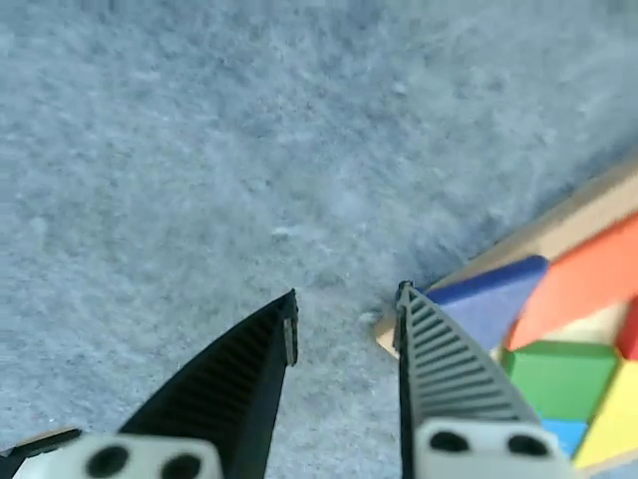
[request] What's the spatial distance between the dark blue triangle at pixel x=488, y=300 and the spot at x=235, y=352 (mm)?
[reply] 86 mm.
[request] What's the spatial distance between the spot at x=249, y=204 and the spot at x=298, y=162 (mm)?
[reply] 23 mm.
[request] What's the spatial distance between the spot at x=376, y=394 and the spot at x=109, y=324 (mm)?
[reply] 118 mm.
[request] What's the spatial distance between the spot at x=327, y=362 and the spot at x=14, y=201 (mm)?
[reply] 133 mm.
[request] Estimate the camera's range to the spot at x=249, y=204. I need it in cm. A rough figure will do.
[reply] 15 cm.
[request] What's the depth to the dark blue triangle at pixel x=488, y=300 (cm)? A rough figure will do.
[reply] 15 cm.
